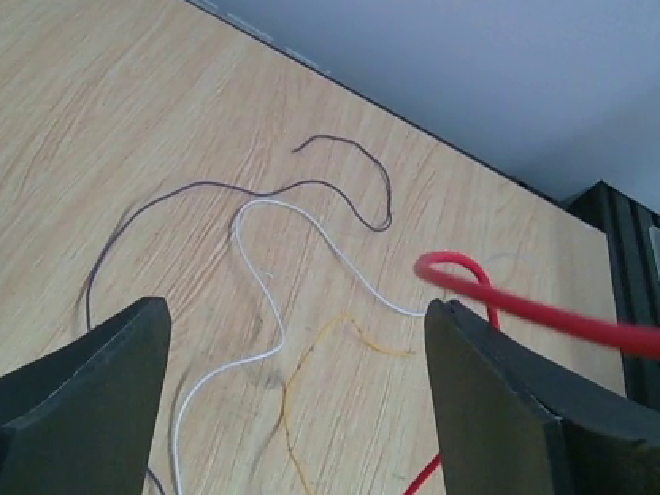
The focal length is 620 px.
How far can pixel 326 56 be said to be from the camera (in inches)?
24.96

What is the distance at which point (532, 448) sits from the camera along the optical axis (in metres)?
0.082

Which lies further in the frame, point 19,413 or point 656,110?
point 656,110

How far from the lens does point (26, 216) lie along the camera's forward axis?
345 millimetres

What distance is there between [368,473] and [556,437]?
296 millimetres

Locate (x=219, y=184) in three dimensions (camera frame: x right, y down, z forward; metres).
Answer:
(-0.075, -0.042, 0.414)

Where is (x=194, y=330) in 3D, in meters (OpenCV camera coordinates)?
(-0.078, 0.047, 0.353)

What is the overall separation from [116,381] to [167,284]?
263mm

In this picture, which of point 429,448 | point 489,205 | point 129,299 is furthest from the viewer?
point 489,205

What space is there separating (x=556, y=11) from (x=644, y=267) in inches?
9.98

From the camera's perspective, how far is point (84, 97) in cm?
41.7

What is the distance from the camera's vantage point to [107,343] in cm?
10.7

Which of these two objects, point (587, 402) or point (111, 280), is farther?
point (111, 280)

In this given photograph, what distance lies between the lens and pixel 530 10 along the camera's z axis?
0.562 m

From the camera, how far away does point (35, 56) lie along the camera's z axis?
41.8 centimetres

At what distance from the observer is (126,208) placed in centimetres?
38.0

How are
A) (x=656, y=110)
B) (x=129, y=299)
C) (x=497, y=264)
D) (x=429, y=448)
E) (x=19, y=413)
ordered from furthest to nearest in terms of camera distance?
1. (x=656, y=110)
2. (x=497, y=264)
3. (x=429, y=448)
4. (x=129, y=299)
5. (x=19, y=413)

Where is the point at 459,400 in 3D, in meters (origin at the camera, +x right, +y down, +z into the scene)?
(0.024, 0.029, 0.118)

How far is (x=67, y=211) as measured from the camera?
359 millimetres

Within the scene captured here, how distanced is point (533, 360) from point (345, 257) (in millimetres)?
338

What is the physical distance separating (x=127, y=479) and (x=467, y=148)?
610 millimetres

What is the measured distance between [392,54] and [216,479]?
0.452 m
